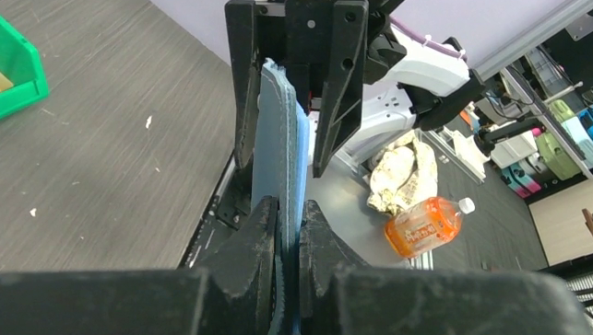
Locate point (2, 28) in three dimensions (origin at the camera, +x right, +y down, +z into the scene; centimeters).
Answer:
(-36.5, -17.3, 47.8)

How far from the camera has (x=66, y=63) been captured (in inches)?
23.75

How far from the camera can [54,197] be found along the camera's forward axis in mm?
498

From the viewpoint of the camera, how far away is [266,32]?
0.30 metres

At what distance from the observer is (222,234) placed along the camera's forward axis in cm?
64.2

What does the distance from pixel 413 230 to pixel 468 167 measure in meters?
0.75

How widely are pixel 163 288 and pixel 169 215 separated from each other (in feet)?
1.94

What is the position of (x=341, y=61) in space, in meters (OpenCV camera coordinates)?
(0.031, -0.074, 0.276)

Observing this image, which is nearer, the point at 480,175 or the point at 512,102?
the point at 512,102

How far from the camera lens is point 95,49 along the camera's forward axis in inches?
25.77

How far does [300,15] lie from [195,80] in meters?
0.54

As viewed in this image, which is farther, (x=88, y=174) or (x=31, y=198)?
(x=88, y=174)

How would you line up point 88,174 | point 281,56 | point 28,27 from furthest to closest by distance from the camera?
point 28,27 > point 88,174 > point 281,56

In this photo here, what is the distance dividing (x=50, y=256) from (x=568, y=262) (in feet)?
13.54

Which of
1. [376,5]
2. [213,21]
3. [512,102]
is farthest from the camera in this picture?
[512,102]

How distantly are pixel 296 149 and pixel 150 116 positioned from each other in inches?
24.03

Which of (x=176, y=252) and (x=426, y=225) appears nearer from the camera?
(x=176, y=252)

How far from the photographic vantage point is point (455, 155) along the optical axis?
149.5 cm

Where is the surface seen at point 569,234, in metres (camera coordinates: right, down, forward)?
(2.996, 0.732, 4.404)

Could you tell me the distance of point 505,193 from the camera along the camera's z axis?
4775 millimetres

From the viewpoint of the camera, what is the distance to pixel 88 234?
0.50m

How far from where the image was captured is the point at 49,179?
19.80 inches

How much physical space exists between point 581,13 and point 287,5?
0.69 m
